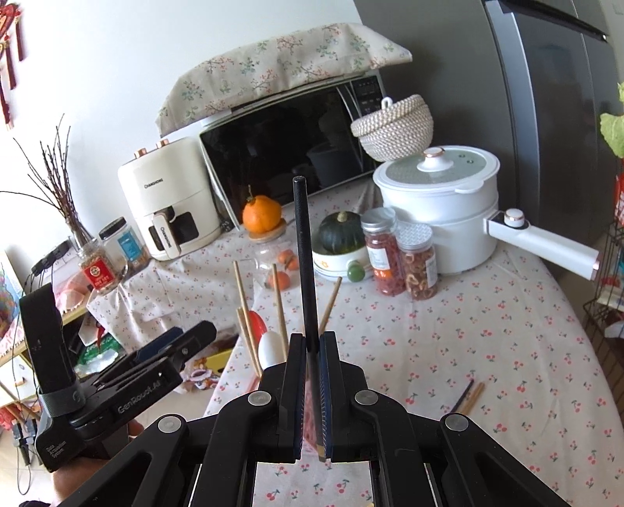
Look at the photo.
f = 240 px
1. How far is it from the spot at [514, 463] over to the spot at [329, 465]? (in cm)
Approximately 31.5 cm.
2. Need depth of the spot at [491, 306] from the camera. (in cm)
Somewhere near 40.2 cm.
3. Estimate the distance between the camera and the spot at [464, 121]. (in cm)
That's 61.9 cm.
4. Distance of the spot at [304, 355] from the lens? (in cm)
Roughly 10.5 cm.
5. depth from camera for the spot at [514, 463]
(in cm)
4.5 cm, roughly.
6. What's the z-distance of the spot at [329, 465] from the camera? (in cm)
28.8 cm.
